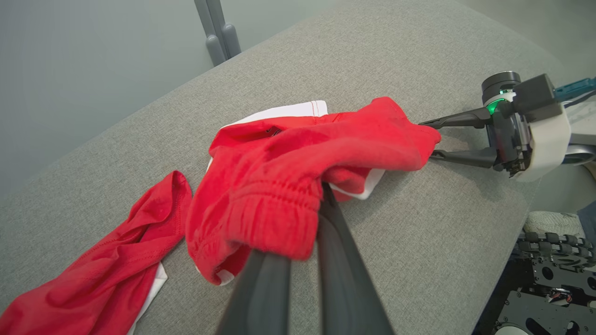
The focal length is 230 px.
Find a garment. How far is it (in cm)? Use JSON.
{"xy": [87, 303], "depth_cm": 15.7}
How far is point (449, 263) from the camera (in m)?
0.231
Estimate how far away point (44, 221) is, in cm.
22.8
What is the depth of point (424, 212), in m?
0.247
